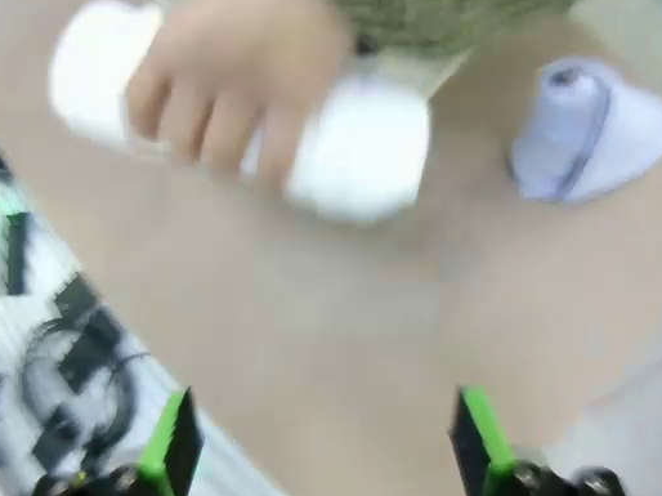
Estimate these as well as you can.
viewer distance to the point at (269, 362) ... 453 millimetres.
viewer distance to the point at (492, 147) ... 434 millimetres.
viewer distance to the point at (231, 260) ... 472 millimetres.
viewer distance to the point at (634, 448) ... 1137 millimetres.
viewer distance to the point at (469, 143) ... 439 millimetres.
